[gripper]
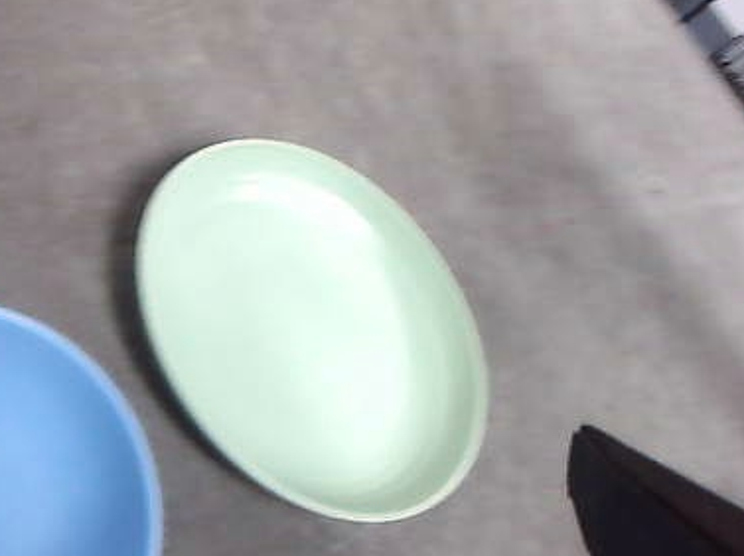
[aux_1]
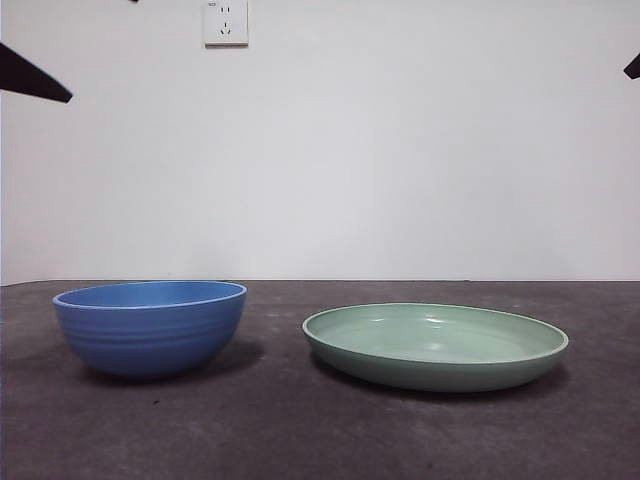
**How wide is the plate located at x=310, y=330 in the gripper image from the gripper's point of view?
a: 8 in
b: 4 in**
a

